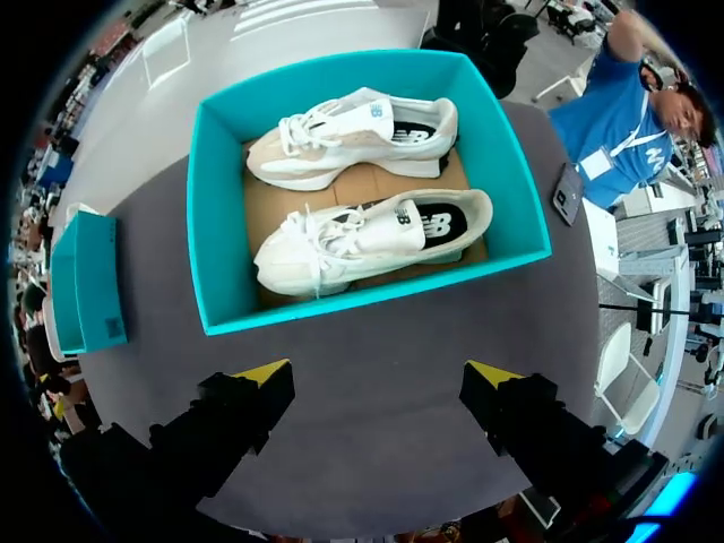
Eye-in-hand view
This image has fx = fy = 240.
Measured from the camera, pixel x=489, y=188 is 0.291 metres away.
The camera sees pixel x=543, y=337 at a depth of 0.357 metres.
The segment joining the box located at x=214, y=226 and pixel x=449, y=326 has a length of 0.347 metres.
